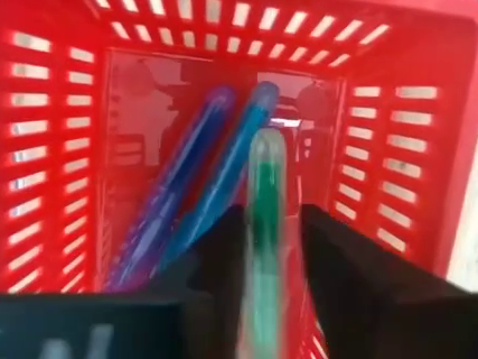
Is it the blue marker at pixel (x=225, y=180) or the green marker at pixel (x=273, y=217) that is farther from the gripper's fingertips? blue marker
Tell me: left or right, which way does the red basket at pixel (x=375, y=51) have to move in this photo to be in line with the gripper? left
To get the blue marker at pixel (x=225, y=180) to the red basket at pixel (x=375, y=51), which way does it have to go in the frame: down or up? up
